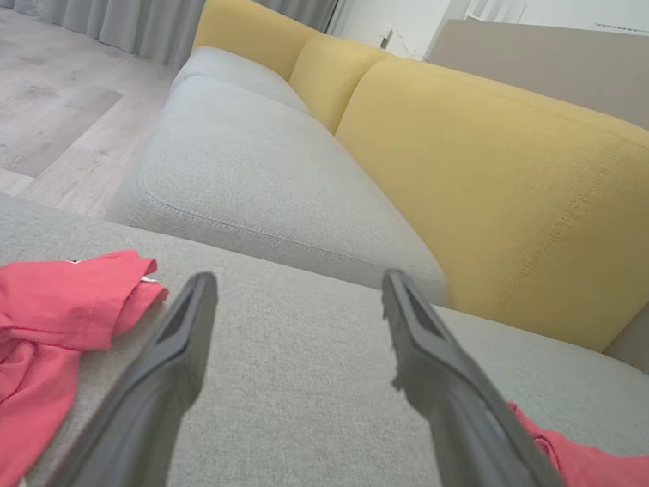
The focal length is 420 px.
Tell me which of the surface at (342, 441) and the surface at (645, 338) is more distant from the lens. surface at (645, 338)
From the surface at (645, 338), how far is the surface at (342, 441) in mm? 761
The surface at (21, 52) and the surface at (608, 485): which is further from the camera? surface at (21, 52)
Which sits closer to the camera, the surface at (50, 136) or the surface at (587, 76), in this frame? surface at (587, 76)
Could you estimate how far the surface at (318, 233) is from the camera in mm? 639
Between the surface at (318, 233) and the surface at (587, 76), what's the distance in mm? 876
